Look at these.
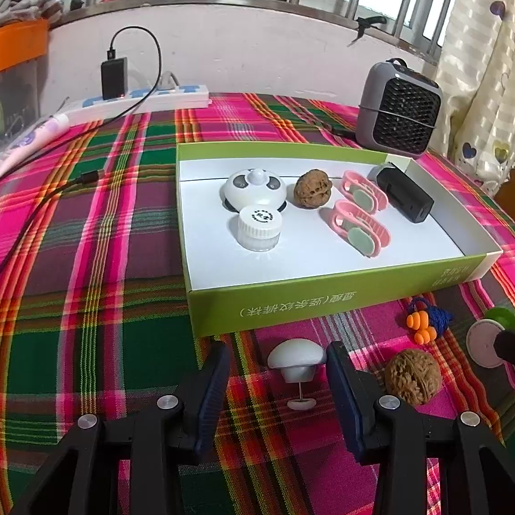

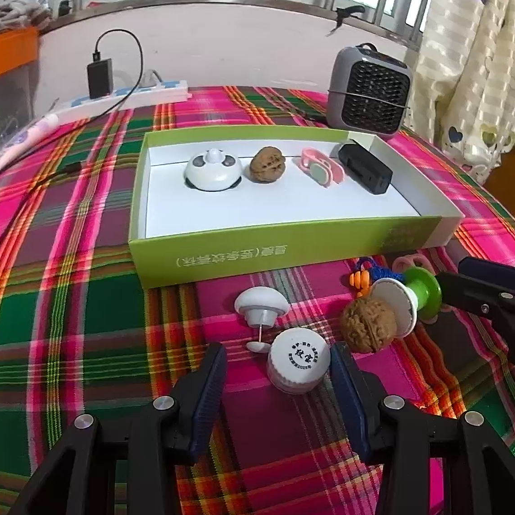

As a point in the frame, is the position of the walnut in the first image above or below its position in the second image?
Above.
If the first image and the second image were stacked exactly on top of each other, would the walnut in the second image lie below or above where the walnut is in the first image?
Below.
